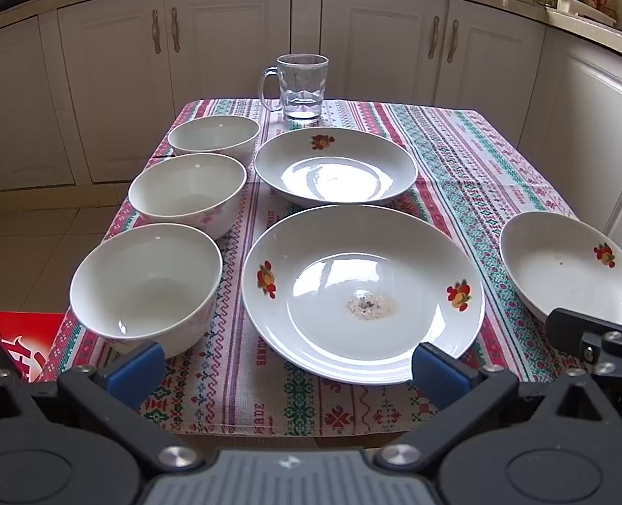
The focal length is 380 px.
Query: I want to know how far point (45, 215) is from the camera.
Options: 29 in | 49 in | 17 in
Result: 49 in
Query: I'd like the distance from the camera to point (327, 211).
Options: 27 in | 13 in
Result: 13 in
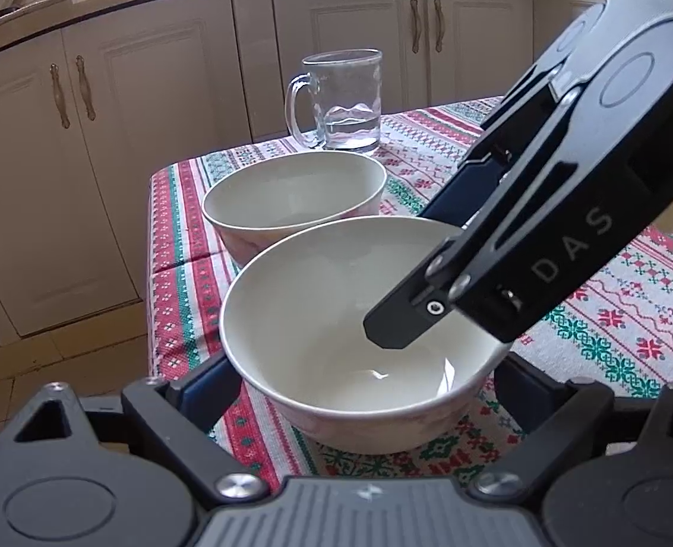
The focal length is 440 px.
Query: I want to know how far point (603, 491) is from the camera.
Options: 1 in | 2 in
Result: 2 in
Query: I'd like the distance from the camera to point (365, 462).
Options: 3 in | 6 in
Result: 6 in
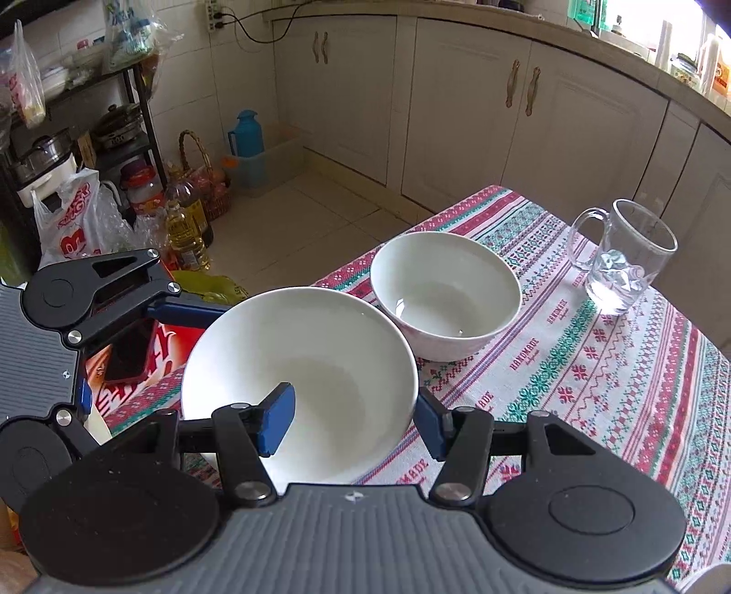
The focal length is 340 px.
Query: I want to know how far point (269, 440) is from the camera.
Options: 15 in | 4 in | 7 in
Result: 4 in
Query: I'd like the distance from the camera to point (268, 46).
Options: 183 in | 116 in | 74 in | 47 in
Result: 47 in
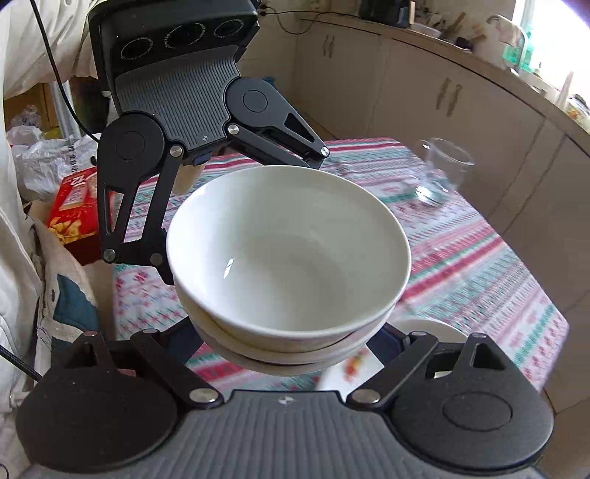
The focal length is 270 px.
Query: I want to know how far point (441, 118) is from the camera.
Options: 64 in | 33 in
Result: 33 in
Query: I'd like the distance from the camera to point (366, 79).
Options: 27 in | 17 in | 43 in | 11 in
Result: 43 in
